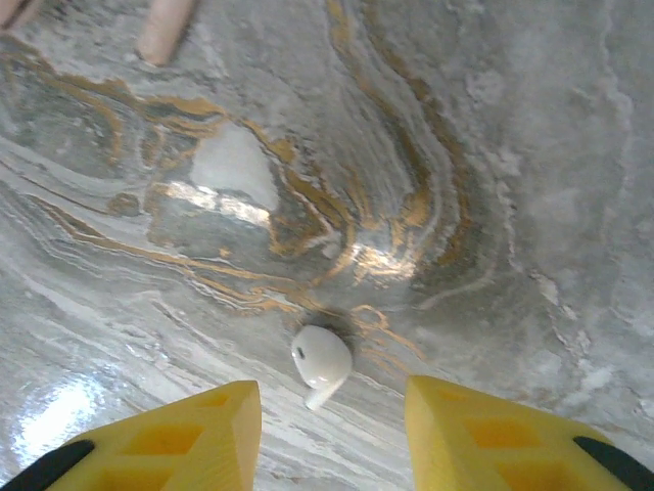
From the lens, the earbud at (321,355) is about 0.107 m away.
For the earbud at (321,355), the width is 0.015 m.
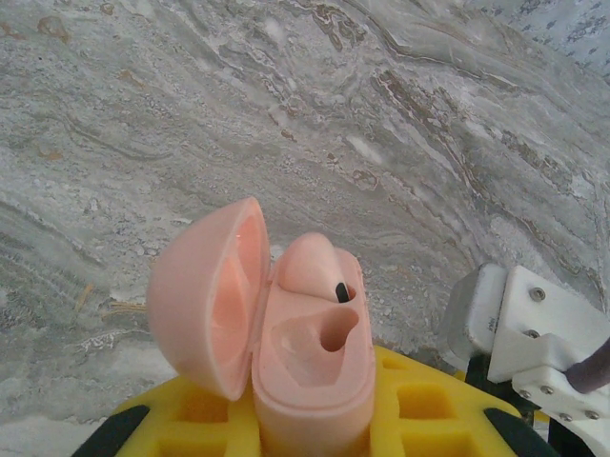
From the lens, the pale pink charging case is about 0.062 m away.
